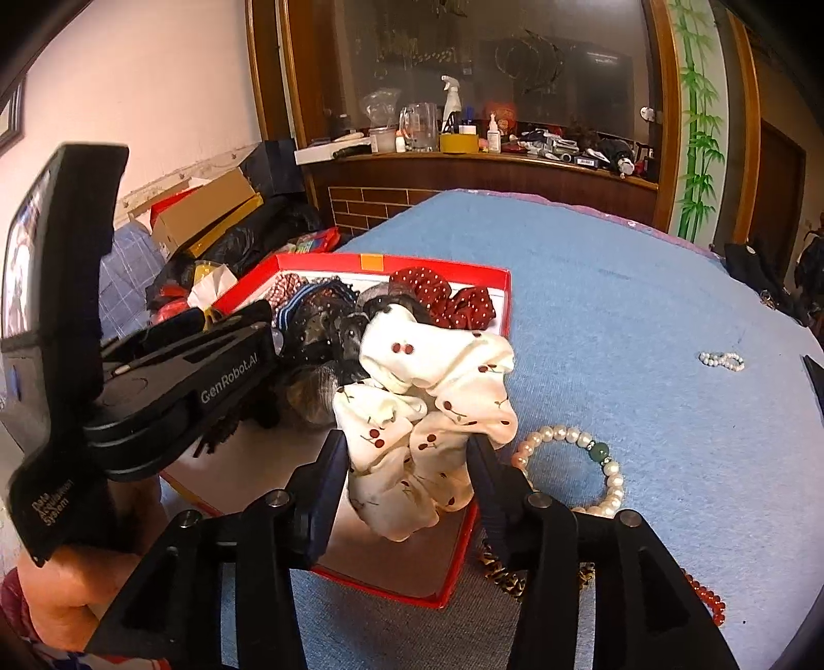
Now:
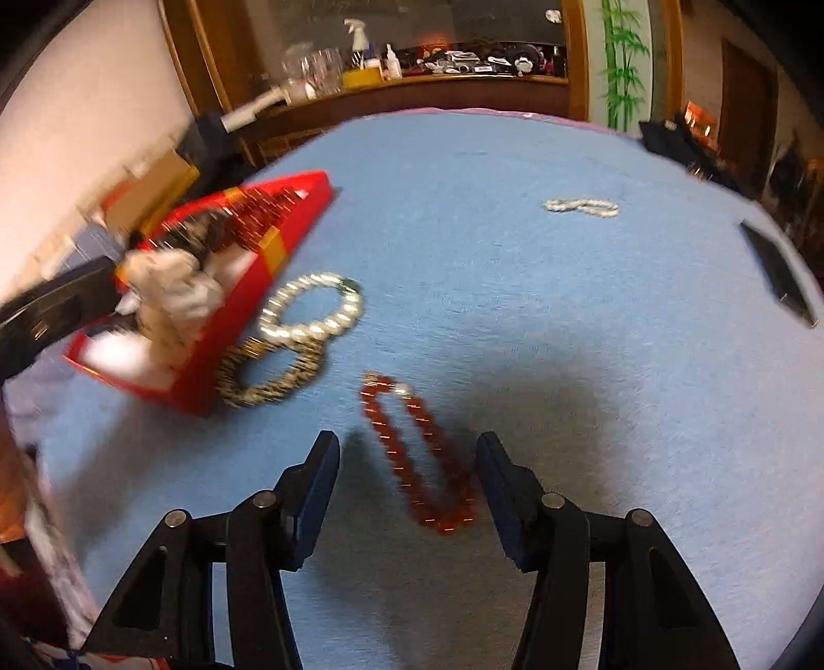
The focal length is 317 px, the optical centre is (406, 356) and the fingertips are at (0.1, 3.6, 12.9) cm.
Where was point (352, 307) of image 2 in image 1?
[620, 481]
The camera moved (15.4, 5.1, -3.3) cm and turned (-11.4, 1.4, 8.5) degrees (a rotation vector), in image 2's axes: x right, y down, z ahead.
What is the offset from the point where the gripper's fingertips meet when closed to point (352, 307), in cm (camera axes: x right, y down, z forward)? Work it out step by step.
In image 1: (620, 481)
Lens distortion: too large to triangulate
Estimated depth: about 18.2 cm
Right of the camera = (x - centre x) * depth / focal length = (352 - 406) * 18.2 / 317 = -3.1 cm
Down from the camera = (y - centre y) * depth / focal length = (307 - 356) * 18.2 / 317 = -2.8 cm
Offset = (right, down, depth) - fingertips = (-3.1, -2.8, 18.2) - (0.1, 3.6, 12.9) = (-3.2, -6.4, 5.3) cm
Between the fingers? no
